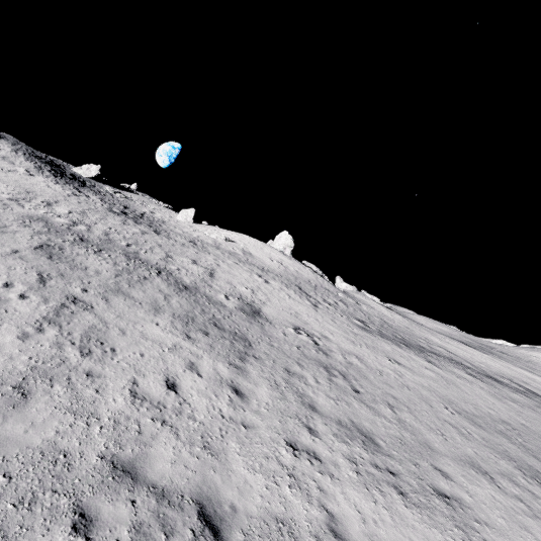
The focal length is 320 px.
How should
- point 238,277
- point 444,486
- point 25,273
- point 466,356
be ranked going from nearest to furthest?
point 444,486 → point 25,273 → point 238,277 → point 466,356

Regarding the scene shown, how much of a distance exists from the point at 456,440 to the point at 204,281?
49.8ft

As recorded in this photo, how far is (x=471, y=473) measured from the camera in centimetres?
1005

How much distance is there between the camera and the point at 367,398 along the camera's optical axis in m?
12.6

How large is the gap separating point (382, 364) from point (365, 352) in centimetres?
131

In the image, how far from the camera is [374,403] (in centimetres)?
1244

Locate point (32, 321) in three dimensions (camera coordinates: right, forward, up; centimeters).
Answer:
(-691, 1004, -145)

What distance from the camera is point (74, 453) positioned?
6.31 m

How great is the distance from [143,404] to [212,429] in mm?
1765

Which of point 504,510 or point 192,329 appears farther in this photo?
point 192,329

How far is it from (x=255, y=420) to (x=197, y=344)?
4.12 m

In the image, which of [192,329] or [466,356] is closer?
[192,329]

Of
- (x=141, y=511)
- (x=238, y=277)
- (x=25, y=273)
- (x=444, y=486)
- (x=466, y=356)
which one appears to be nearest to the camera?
(x=141, y=511)

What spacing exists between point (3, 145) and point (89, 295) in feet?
122

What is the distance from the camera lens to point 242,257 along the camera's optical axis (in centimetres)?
3524

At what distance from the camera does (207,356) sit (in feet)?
38.1

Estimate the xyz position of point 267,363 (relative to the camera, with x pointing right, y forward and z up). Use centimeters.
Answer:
(-7, 1266, -354)

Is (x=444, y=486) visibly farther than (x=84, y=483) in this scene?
Yes

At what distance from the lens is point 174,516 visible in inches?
227

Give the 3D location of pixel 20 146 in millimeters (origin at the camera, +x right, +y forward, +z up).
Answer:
(-31306, 41889, 15744)

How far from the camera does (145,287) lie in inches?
633

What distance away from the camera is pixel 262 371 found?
11.9m

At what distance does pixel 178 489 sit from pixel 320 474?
335 centimetres
